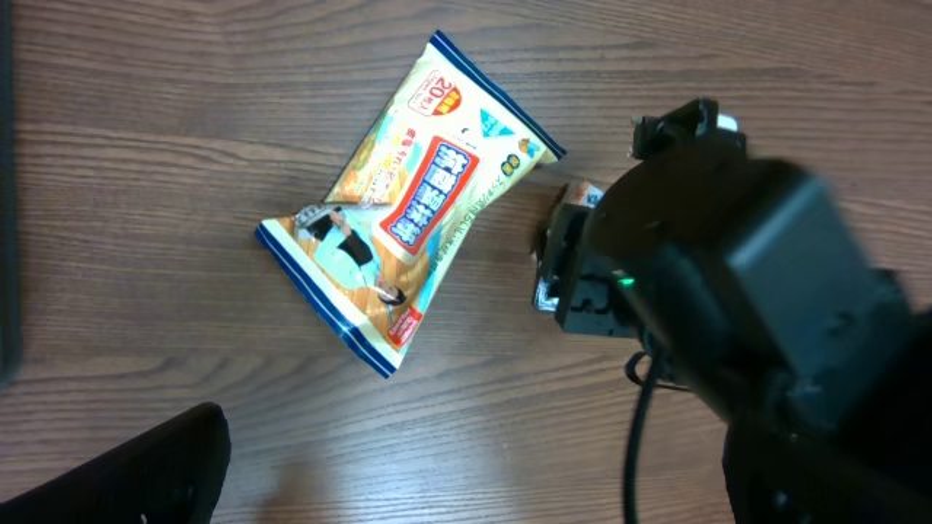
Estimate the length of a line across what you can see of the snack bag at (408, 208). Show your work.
Physical size ~ 22.0 cm
Opposite edges: (316, 309), (509, 99)
Apparent size = sqrt((509 - 316)**2 + (309 - 99)**2) = 285 px
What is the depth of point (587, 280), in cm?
25.3
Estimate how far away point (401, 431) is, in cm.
39.3
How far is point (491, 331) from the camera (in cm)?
40.4
